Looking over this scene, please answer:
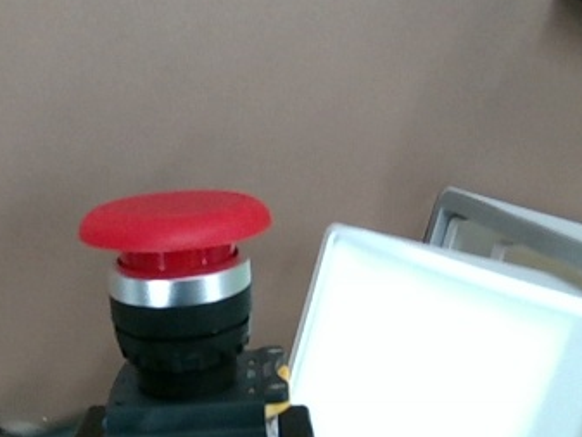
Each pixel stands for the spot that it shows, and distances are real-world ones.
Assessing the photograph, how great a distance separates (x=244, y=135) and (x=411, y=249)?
18.8 cm

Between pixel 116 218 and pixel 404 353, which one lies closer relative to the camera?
pixel 116 218

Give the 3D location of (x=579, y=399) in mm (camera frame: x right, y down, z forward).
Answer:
(116, 73, 280)

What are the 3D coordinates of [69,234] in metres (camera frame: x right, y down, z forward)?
(-0.138, 0.010, 0.409)

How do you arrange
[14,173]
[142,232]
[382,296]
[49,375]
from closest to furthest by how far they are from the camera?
[142,232]
[382,296]
[14,173]
[49,375]

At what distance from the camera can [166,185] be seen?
0.408m

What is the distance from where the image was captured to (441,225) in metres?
0.416

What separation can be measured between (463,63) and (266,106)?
122mm

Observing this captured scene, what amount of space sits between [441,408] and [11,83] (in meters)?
0.296

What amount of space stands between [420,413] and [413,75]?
0.210 meters

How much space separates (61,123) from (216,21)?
11.2cm

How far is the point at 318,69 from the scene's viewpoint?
1.319 feet

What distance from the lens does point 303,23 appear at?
39.5cm

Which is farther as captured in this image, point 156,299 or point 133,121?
point 133,121

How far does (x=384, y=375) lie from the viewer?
10.90 inches

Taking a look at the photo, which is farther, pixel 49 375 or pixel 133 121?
pixel 49 375

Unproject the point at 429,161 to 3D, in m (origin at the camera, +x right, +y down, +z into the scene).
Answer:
(0.085, -0.036, 0.422)

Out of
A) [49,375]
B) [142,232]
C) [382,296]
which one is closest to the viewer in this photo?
[142,232]

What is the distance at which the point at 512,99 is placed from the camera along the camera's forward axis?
16.43 inches

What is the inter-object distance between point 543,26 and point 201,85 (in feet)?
0.685

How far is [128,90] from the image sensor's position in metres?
0.393

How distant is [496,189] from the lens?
0.429 metres

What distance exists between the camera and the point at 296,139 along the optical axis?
410 millimetres
